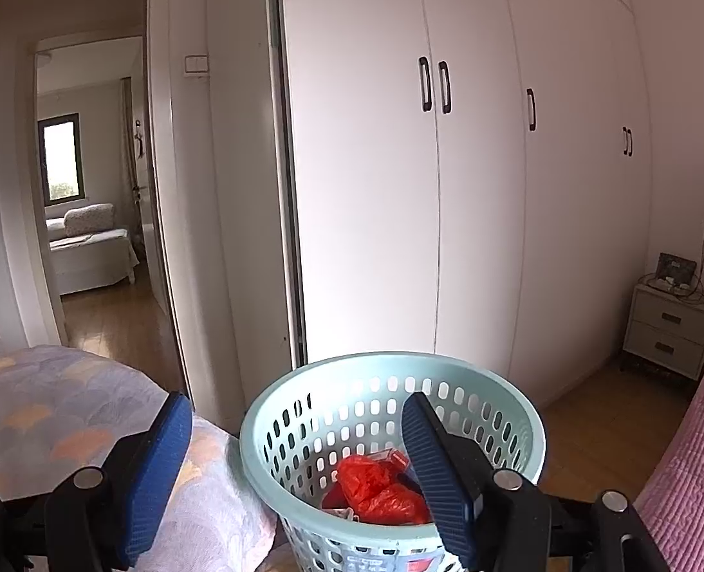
Q1. How far is pixel (x=461, y=165) from pixel (x=419, y=441)?
A) 888 millimeters
B) 425 millimeters
A1. A)

Q2. What's the z-distance of pixel (x=314, y=363) from the camera?
A) 272 millimeters
B) 432 millimeters
A2. B)

Q3. how far is pixel (x=121, y=116) from pixel (x=444, y=233) in real life
A) 3555 millimeters
B) 5056 millimeters
A3. B)

Q4. Any idea how far pixel (x=314, y=363) is from pixel (x=6, y=424)?
A) 167 millimeters
B) 337 millimeters
C) 680 millimeters
A4. B)

Q5. Of the two, pixel (x=444, y=233) and pixel (x=121, y=116), which is closest to the camera?
A) pixel (x=121, y=116)
B) pixel (x=444, y=233)
A5. B)

Q6. Which sits closer to the camera, pixel (x=6, y=424) or pixel (x=419, y=441), in this frame?
A) pixel (x=6, y=424)
B) pixel (x=419, y=441)
A6. B)

